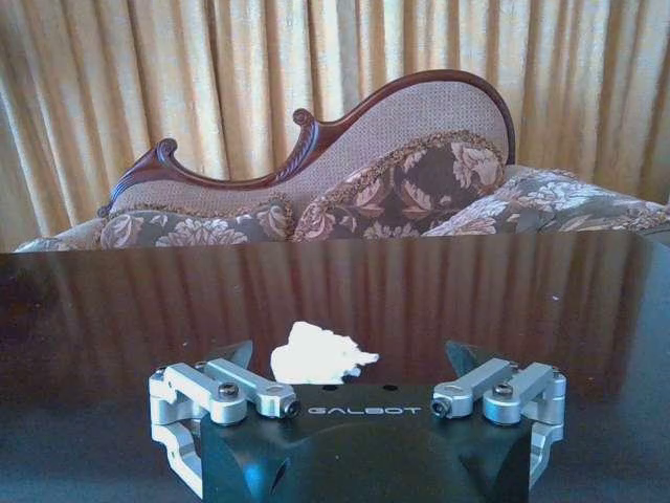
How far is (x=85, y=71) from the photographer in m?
2.062

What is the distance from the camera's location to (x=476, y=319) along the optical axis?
307mm

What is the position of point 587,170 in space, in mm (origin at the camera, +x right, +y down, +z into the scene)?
(1292, -420, 2043)

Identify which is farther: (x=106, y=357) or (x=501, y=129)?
(x=501, y=129)

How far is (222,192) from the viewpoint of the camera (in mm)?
1652

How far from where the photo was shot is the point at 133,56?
6.655 feet

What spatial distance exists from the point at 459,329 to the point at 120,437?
0.222 metres

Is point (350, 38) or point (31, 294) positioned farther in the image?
point (350, 38)

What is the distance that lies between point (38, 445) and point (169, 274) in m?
0.230

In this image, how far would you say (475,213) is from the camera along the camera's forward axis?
1134 mm

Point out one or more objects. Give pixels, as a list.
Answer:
- white crumpled scrap (312, 355)

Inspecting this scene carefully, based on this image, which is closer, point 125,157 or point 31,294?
point 31,294

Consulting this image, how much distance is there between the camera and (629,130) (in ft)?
6.761

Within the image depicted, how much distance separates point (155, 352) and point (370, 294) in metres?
0.175

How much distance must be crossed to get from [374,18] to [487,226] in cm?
140.8

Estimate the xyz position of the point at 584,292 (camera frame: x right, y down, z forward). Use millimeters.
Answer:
(209, 32, 336)

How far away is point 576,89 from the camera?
2.015 metres

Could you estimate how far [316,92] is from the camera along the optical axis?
2048 millimetres
